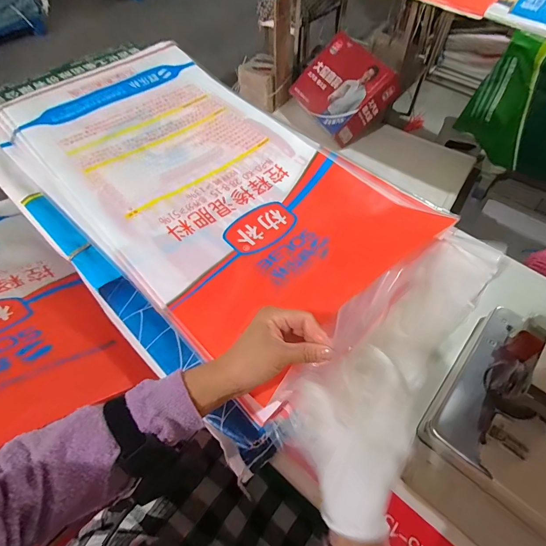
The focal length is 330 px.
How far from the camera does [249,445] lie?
427 millimetres

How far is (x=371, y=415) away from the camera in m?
0.290

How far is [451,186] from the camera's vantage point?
1455 millimetres

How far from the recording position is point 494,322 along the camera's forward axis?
471 millimetres

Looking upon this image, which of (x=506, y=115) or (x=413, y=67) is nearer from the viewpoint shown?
(x=506, y=115)

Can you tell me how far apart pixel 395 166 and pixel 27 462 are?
5.272 feet

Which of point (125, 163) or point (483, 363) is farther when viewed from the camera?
point (125, 163)

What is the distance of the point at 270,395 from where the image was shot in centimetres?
38.9

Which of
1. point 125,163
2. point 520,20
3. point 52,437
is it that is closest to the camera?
point 52,437

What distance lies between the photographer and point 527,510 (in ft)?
1.171

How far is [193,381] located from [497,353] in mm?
415

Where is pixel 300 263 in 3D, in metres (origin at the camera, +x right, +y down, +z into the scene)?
(0.048, -0.015, 0.548)

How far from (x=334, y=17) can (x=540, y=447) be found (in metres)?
2.046

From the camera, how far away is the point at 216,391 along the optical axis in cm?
32.7

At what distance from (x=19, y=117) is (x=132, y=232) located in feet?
1.292

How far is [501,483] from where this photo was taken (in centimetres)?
36.8

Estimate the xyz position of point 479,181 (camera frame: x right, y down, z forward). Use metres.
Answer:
(1.000, -0.438, 1.554)

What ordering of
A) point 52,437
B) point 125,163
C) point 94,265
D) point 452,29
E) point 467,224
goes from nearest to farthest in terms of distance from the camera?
point 52,437
point 94,265
point 125,163
point 467,224
point 452,29

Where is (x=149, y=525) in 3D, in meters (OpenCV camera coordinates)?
(-0.168, 0.347, 0.461)

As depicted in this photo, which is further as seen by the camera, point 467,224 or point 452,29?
point 452,29

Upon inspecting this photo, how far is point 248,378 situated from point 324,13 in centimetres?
201.0

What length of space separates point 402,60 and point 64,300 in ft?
4.872

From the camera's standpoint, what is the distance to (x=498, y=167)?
1.490m
